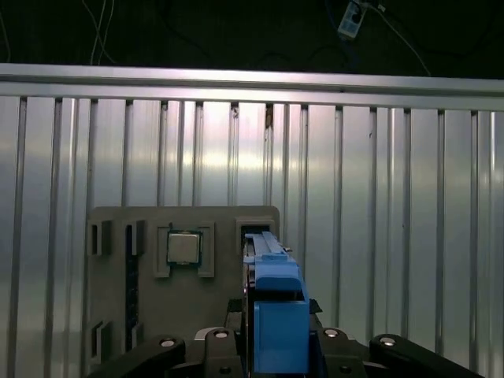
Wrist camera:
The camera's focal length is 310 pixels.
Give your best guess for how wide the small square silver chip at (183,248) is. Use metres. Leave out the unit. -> 0.033
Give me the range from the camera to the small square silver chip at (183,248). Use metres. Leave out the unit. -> 0.329
